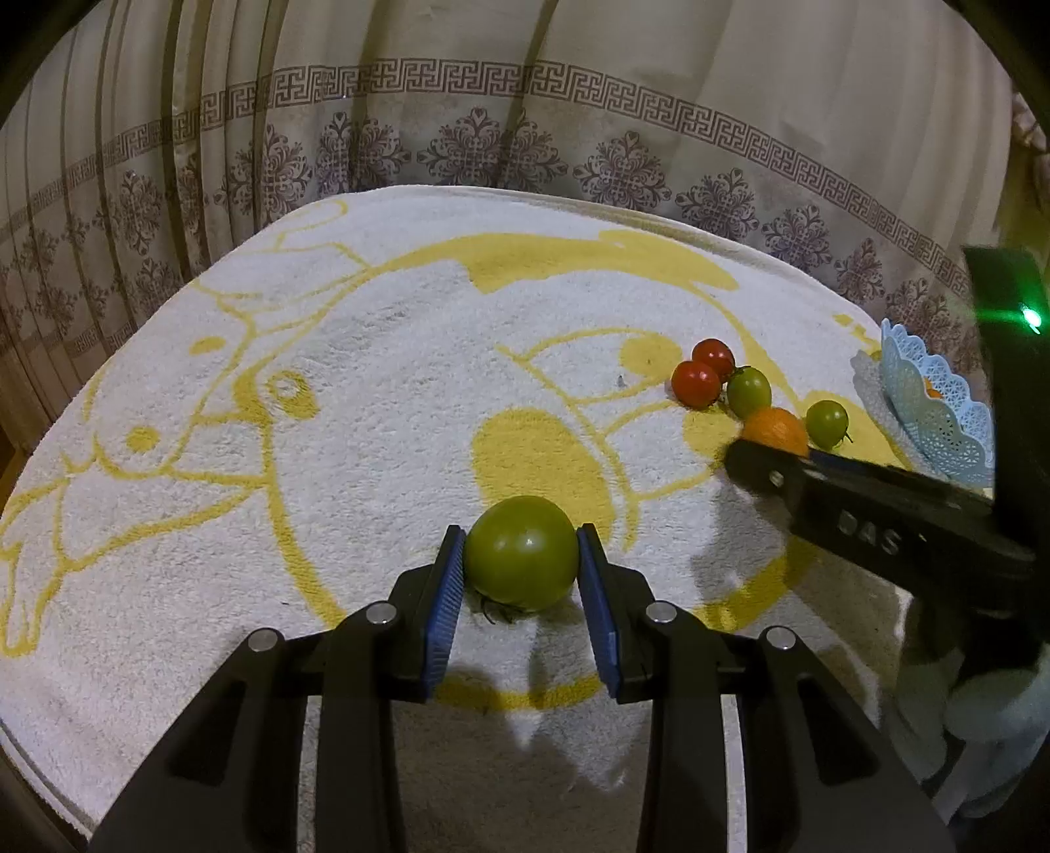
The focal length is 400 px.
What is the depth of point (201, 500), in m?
0.122
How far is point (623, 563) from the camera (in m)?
0.140
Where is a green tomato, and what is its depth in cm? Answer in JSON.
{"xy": [825, 418], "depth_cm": 19.7}
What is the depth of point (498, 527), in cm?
10.9
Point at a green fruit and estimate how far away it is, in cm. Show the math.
Pixel: (523, 552)
Edges: (507, 604), (539, 497)
Apparent size = sqrt((539 - 507)^2 + (604 - 497)^2) = 112 px
Real size ≈ 3.2 cm
Distance from the camera = focal length * real size / apparent size = 400 * 3.2 / 112 = 11.4 cm
